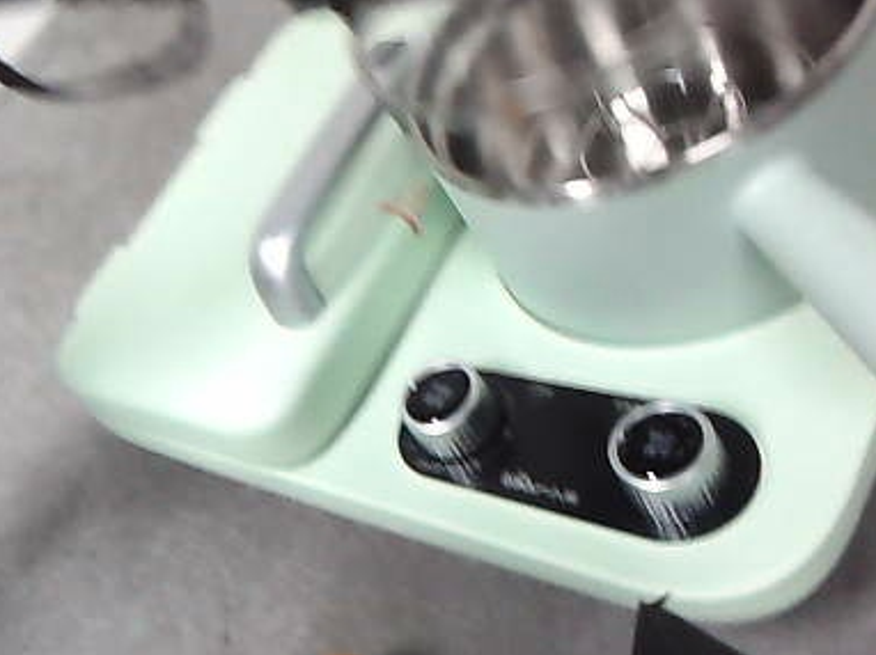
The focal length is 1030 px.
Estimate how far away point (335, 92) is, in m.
0.51
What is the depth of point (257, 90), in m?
0.56
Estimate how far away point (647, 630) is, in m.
0.12
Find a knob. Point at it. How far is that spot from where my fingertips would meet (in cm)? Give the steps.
Where the fingertips would meet: at (306, 643), depth ≈ 12.3 cm
Knob: at (663, 450), depth ≈ 32.7 cm
Forward = object depth − fingertip depth = 32.7 − 12.3 = 20.4 cm
Right of the fingertips ≈ 11.4 cm
Down from the fingertips ≈ -1.2 cm
Straight-line distance = √(forward² + right² + down²) = √(20.4² + 11.4² + (-1.2)²) = 23.4 cm
